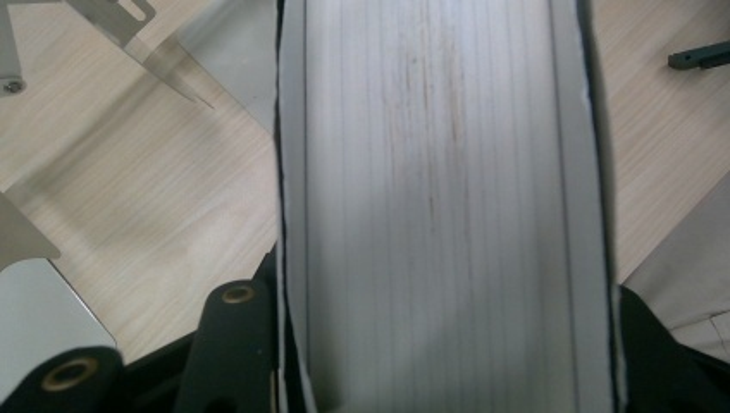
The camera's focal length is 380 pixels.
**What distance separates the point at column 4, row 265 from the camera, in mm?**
204

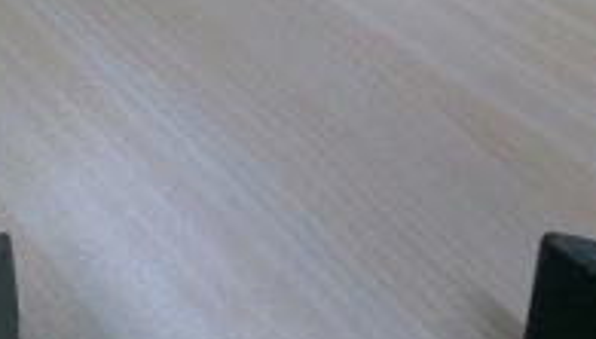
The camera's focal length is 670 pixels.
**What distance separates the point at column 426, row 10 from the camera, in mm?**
149

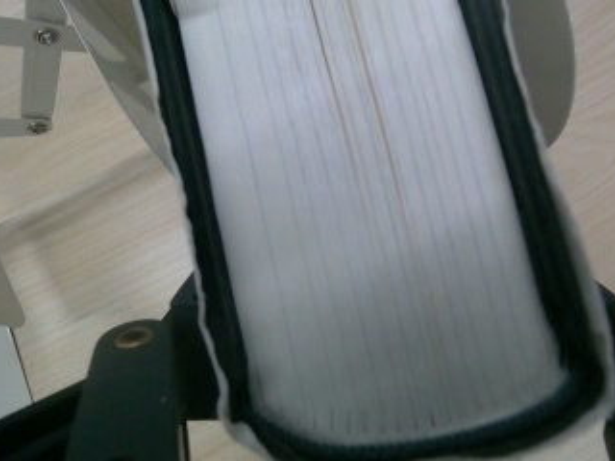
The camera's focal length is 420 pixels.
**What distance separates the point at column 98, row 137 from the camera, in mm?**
276

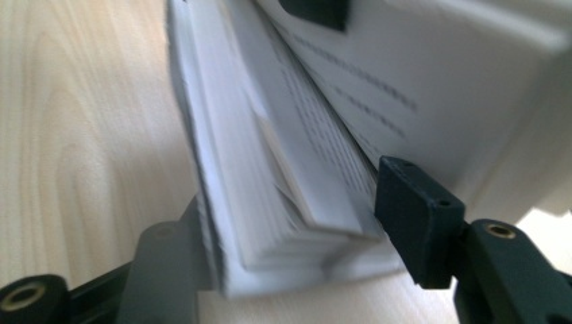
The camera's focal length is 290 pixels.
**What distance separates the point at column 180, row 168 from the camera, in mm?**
163

